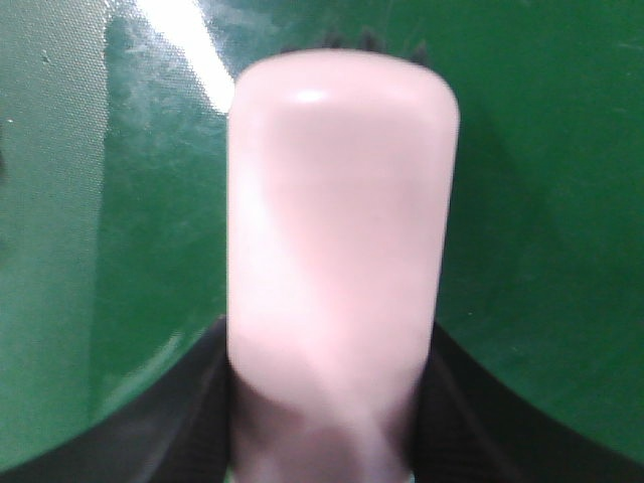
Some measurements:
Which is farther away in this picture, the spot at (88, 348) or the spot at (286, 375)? the spot at (88, 348)
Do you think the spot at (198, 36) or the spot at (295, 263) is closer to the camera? the spot at (295, 263)
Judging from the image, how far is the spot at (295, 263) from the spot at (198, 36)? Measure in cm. around 13.5 centimetres
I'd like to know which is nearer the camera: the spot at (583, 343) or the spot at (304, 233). the spot at (304, 233)
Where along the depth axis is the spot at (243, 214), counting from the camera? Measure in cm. around 9.1 centimetres
